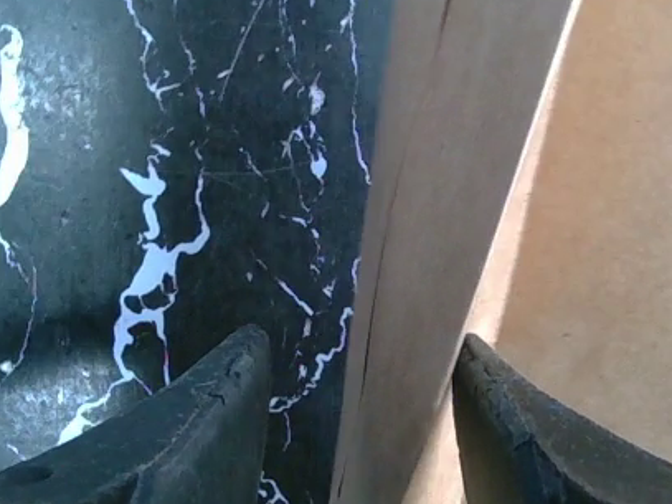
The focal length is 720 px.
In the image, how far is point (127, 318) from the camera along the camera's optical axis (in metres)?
0.217

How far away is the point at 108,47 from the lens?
0.676 feet

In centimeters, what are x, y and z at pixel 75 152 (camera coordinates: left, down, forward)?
(7.3, -2.8, 20.5)

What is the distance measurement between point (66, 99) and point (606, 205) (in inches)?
5.83

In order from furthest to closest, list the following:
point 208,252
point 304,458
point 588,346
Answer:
point 304,458 → point 208,252 → point 588,346

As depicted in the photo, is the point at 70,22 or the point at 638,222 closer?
the point at 638,222

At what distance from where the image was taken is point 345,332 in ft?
0.828

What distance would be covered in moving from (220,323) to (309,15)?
0.340 feet

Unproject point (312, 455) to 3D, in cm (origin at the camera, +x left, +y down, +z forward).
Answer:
(0.8, 7.1, 25.1)

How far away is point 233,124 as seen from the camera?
22.5cm

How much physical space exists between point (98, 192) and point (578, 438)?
0.533 feet

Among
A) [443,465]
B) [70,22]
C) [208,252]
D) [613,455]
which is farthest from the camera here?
[208,252]

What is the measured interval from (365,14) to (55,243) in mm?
125

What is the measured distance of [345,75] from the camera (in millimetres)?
242

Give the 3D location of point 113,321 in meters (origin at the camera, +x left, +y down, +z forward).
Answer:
(0.066, 0.021, 0.215)

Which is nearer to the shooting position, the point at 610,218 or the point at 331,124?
the point at 610,218

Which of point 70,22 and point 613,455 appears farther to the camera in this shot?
point 70,22

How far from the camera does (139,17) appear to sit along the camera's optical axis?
0.686ft

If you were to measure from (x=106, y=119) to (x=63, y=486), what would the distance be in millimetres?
157

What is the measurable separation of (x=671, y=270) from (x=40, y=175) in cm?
16.9

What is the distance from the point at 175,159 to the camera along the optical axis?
0.717 feet

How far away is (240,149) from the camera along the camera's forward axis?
0.228 metres

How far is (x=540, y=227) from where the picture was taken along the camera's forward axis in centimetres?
17.3
